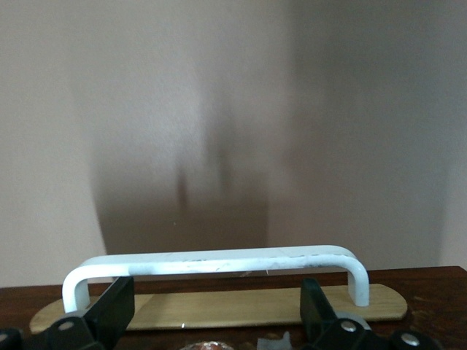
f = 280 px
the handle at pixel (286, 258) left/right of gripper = right
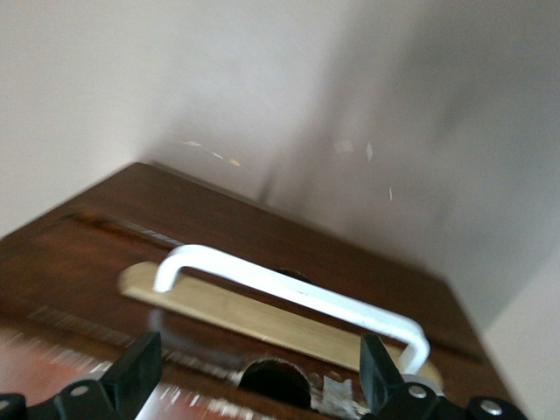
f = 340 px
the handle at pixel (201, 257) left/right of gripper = left
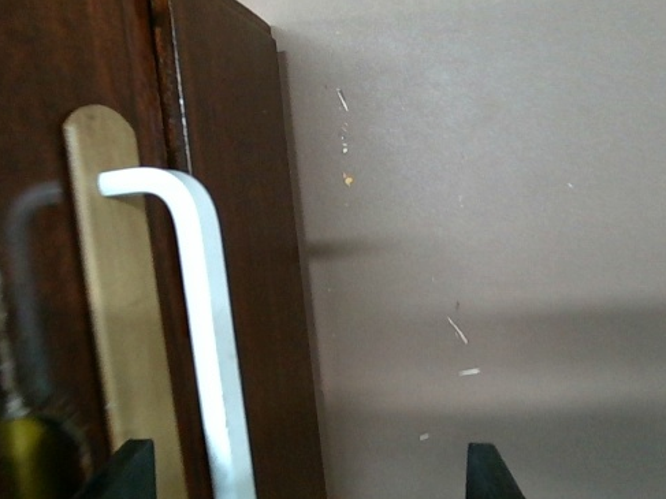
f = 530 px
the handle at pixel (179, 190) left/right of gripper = left
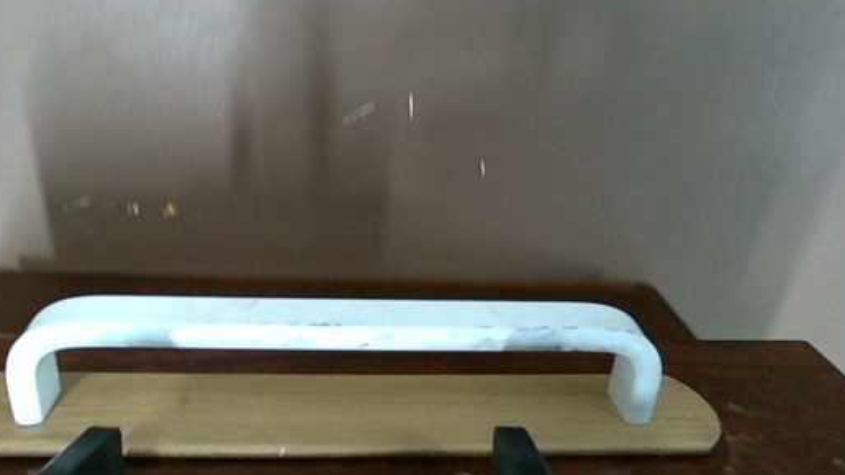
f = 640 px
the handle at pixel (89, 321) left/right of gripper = left
